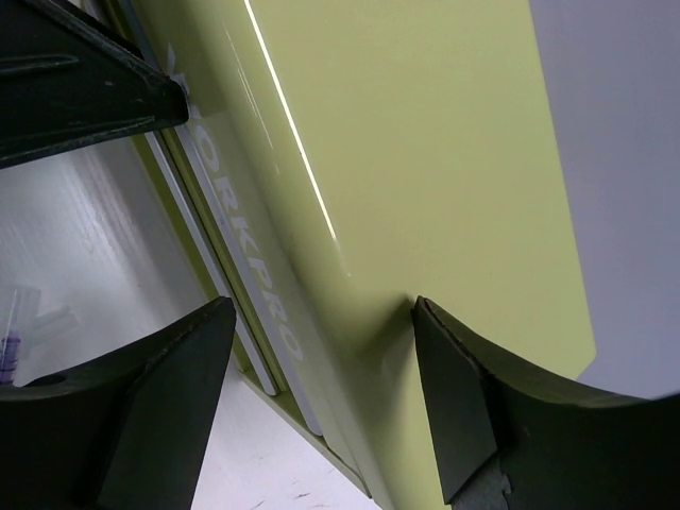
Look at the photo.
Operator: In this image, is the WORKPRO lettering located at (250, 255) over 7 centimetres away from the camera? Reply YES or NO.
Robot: YES
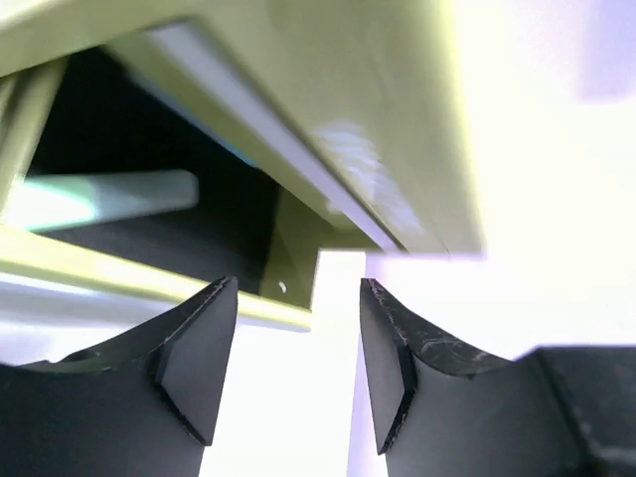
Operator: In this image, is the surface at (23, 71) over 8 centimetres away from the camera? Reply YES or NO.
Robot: YES
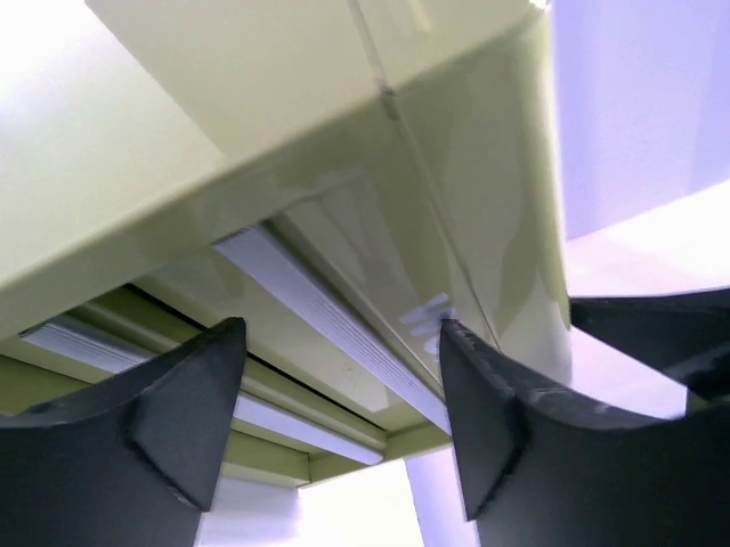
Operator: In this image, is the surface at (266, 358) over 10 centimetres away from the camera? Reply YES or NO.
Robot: YES
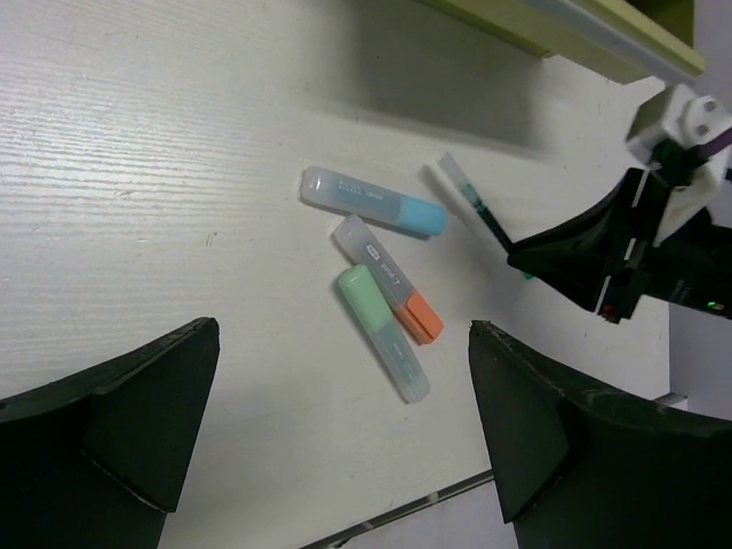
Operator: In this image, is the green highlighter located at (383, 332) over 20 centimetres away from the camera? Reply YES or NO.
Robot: YES
